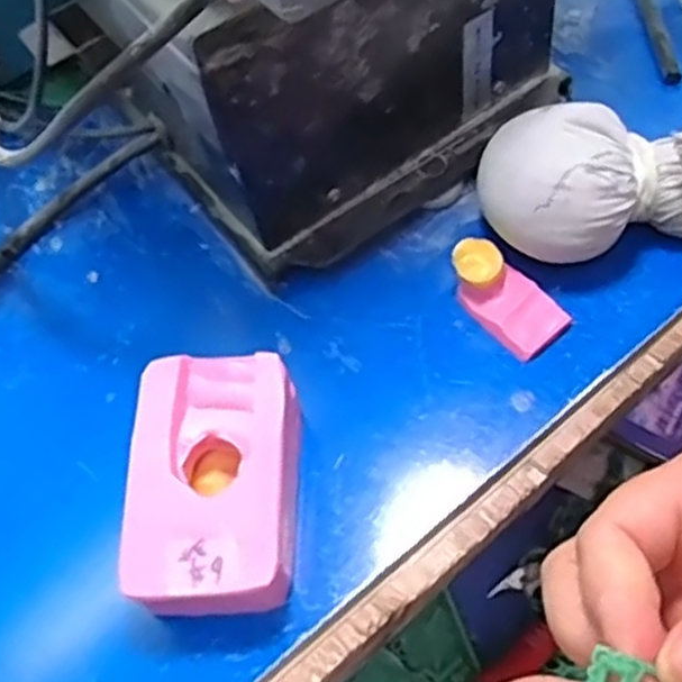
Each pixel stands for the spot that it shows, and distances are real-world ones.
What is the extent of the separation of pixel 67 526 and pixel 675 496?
19.2 centimetres

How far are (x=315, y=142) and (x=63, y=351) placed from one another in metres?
0.125

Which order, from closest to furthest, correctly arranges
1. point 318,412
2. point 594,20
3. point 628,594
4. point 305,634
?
1. point 628,594
2. point 305,634
3. point 318,412
4. point 594,20

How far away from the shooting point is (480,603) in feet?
1.291

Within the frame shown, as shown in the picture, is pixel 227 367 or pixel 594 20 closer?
pixel 227 367

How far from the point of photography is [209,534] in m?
0.259

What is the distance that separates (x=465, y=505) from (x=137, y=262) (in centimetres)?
16.2

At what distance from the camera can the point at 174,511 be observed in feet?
0.861

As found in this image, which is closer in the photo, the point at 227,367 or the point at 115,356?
the point at 227,367

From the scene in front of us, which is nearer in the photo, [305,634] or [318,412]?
[305,634]

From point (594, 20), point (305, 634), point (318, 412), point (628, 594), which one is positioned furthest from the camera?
point (594, 20)

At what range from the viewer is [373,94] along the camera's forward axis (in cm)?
29.6

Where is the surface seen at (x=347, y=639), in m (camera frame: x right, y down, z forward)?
(0.003, 0.088, 0.271)

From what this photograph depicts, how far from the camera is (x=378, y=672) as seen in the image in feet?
1.243

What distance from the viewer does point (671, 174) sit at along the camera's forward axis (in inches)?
11.53

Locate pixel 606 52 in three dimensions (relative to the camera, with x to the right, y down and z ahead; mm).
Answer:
(123, -134, 371)

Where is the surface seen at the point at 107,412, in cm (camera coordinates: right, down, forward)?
(-8.3, 2.4, 31.7)

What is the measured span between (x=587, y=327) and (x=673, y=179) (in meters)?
0.062

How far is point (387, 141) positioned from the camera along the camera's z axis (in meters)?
0.323

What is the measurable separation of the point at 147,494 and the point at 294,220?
0.368ft

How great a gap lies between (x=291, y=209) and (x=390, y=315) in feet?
0.178

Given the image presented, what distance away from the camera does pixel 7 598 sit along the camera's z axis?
287 mm

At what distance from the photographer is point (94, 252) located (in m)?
0.352
